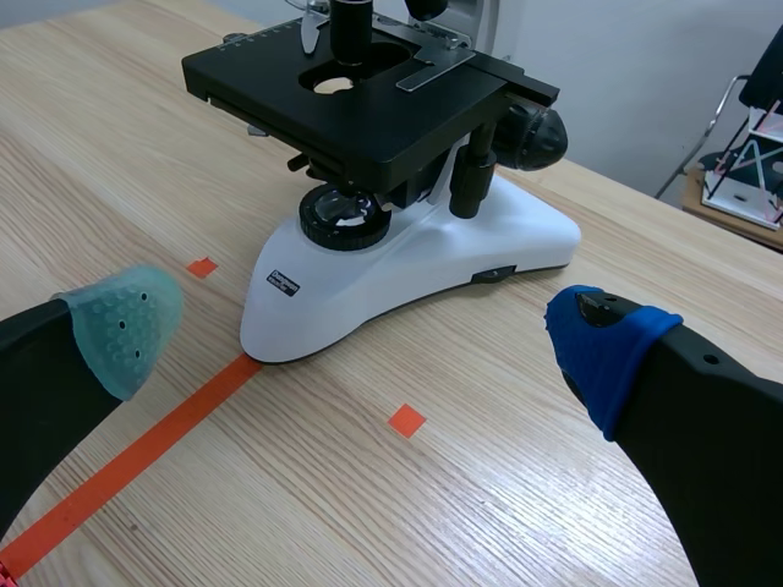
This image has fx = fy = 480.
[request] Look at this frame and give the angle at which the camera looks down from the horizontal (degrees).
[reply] 49 deg
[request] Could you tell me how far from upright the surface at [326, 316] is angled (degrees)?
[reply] 14 deg
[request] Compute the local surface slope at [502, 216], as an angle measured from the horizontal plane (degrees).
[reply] 16 deg
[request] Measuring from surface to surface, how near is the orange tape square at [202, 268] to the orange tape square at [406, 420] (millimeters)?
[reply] 197 mm
